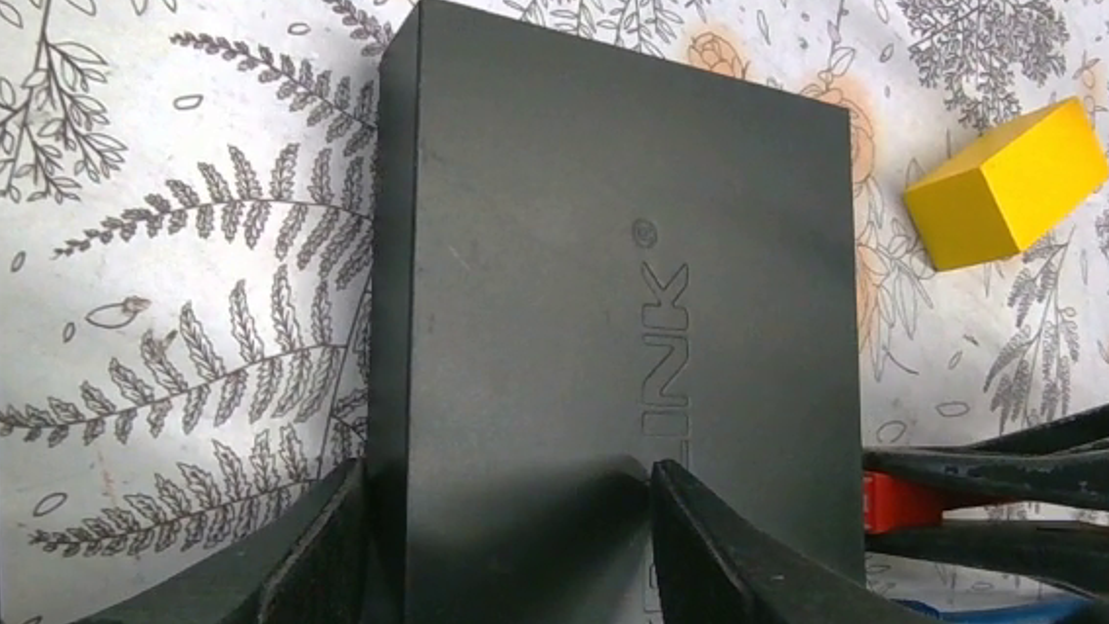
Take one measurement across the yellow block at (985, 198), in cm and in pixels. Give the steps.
Actual size ≈ 5.6 cm
Endpoints: (917, 230), (1102, 146)
Size in the image = √((1102 - 917)² + (230 - 146)²) = 203 px
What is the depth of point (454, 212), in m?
0.14
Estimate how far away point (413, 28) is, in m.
0.14
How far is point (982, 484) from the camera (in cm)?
17.6
